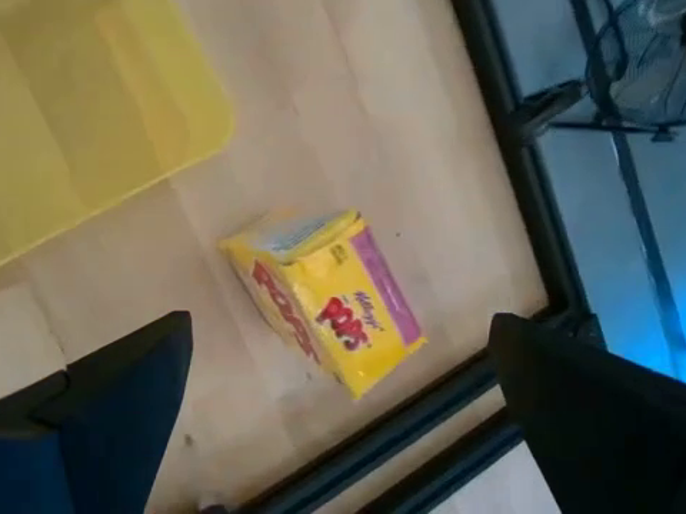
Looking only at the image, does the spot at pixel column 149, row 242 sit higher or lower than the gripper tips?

Higher

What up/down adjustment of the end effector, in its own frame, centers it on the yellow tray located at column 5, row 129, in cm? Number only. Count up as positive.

3.2

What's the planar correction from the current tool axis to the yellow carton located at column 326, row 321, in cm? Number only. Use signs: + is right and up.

-0.1, -3.5

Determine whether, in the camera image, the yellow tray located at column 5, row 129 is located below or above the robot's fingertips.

Above

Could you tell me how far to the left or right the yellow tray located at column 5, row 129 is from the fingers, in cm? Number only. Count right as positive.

-17.1

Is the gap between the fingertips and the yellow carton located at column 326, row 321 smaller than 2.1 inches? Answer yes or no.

No

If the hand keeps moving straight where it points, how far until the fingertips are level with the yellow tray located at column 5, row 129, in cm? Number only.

16.1

